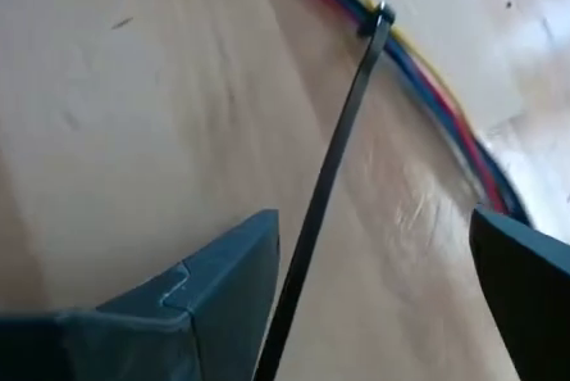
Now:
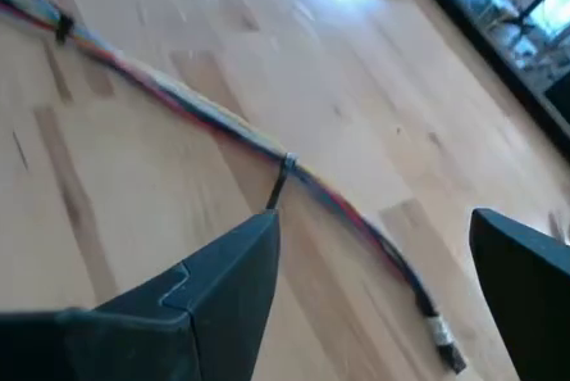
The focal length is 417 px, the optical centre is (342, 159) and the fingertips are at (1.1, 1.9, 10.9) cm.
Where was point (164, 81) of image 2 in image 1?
out of view
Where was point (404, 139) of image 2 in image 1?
[514, 16]
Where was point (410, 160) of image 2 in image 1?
[520, 54]
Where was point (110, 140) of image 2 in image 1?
out of view
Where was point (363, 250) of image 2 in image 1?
[463, 180]
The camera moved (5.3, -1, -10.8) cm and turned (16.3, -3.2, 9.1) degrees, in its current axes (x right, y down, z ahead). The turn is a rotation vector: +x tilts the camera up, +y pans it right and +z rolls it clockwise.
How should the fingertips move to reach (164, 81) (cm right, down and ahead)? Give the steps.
Match in image 1: out of view, so can't triangulate
Estimated depth ≈ 26.8 cm
Right of the camera ≈ -11.6 cm
Down from the camera ≈ -5.1 cm
Offset = (right, down, depth) - fingertips = (-11.6, -5.1, 26.8) - (1.1, 1.9, 10.9) = (-12.7, -7.0, 15.9) cm
Between the fingers? no
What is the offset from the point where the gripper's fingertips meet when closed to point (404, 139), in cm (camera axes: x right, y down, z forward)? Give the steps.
Match in image 1: (514, 16)
Lens distortion: small
With the camera's turn undone = (514, 16) rotated by (-16.3, 3.2, -9.1) degrees = (515, 112)
Shift in x = 515 - 404 = 111 px
Pixels from centre = 515 - 342 = 173 px
Depth = (focal length × move right - pixels from centre × move ahead) / shift = (417 × 5.3 - 173 × (-10.8)) / 111 = (2210.1 - (-1868.4)) / 111 = 4078.5 / 111 = 36.7 cm
Right of the camera = (x - centre x) × depth / focal length = (404 - 342) × 36.7 / 417 = 5.5 cm
Down from the camera = (y - centre y) × depth / focal length = (139 - 159) × 36.7 / 417 = -1.8 cm
Offset = (right, down, depth) - fingertips = (5.5, -1.8, 36.7) - (1.1, 1.9, 10.9) = (4.4, -3.7, 25.8) cm
Between the fingers? no
